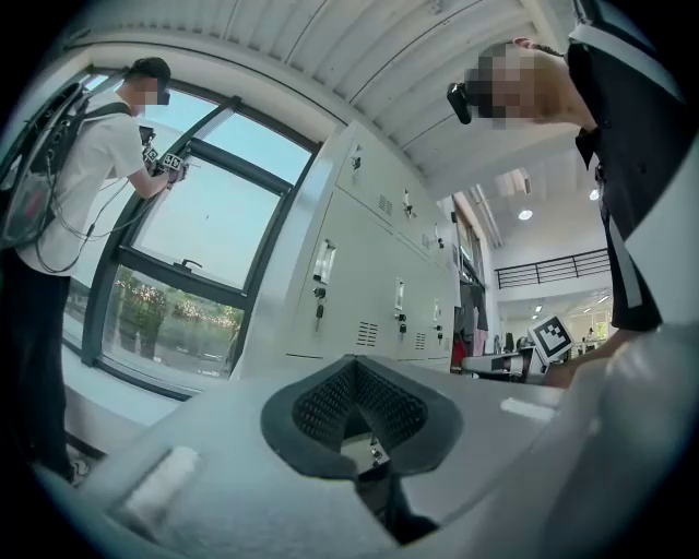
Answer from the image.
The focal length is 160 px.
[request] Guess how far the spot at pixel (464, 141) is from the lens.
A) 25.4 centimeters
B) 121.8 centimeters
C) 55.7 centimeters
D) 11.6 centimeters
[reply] B) 121.8 centimeters
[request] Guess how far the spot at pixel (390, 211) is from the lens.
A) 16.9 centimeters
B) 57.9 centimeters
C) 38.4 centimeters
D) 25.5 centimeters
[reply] B) 57.9 centimeters
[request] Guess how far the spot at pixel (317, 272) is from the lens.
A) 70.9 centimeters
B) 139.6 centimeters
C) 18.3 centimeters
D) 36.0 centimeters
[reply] D) 36.0 centimeters
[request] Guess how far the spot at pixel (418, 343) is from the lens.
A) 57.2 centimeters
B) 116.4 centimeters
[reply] A) 57.2 centimeters
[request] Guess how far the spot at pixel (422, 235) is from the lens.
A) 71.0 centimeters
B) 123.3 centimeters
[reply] A) 71.0 centimeters
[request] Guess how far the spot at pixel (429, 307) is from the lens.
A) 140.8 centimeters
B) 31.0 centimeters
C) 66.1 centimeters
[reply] C) 66.1 centimeters
